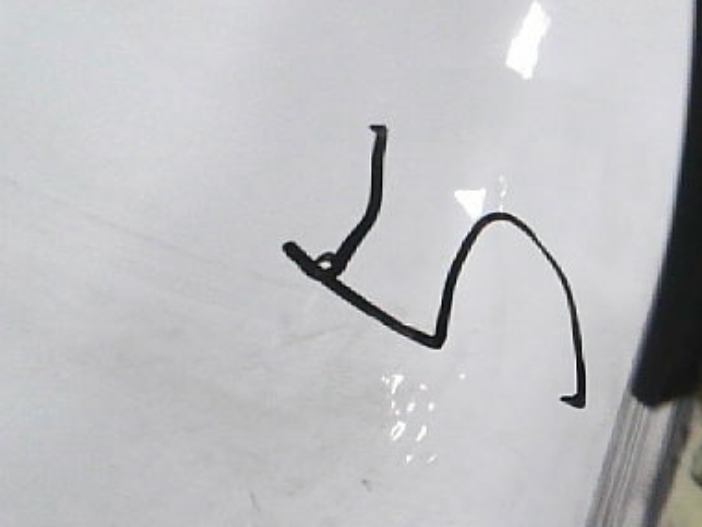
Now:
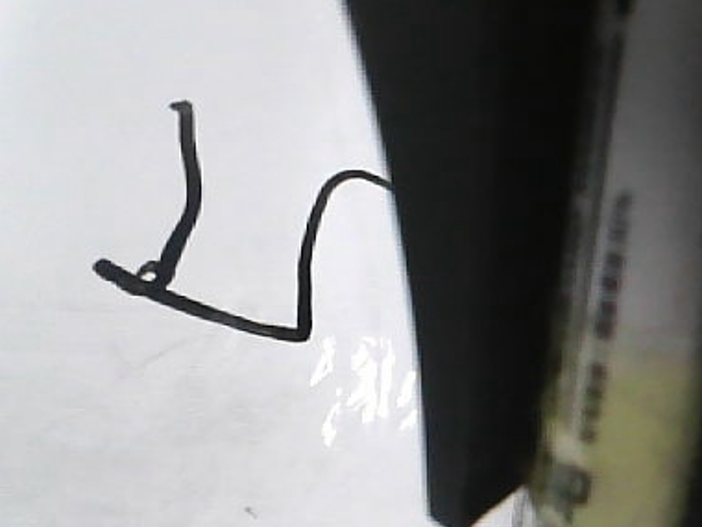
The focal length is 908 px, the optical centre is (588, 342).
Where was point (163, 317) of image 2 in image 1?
[329, 301]
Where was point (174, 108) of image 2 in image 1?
[373, 129]
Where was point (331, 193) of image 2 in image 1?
[482, 229]
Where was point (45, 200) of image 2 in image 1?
[255, 183]
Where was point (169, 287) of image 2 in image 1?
[339, 277]
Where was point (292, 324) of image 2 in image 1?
[431, 332]
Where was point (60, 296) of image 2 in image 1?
[251, 266]
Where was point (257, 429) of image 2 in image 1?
[386, 415]
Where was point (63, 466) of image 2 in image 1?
[225, 409]
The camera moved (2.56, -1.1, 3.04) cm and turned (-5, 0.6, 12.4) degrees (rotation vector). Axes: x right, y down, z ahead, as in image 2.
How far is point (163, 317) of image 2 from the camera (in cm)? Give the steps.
Match in image 1: (329, 301)
Lens distortion: small
With the camera's turn undone = (329, 301) rotated by (5, -0.6, -12.4) degrees = (306, 280)
Disparity in x = 306 - 163 = 143 px
Pixels from centre = 306 - 588 = -282 px
Depth = (focal length * move right - pixels from centre * move ahead) / disparity = (908 * 2.56 - (-282) * 3.04) / 143 = (2324.48 - (-857.28)) / 143 = 3181.76 / 143 = 22.3 cm
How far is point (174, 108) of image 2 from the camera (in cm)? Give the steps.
Match in image 1: (373, 129)
Lens distortion: small
With the camera's turn undone = (373, 129) rotated by (5, -0.6, -12.4) degrees = (308, 97)
Disparity in x = 308 - 174 = 134 px
Pixels from centre = 308 - 588 = -280 px
Depth = (focal length * move right - pixels from centre * move ahead) / disparity = (908 * 2.56 - (-280) * 3.04) / 134 = (2324.48 - (-851.2)) / 134 = 3175.68 / 134 = 23.7 cm
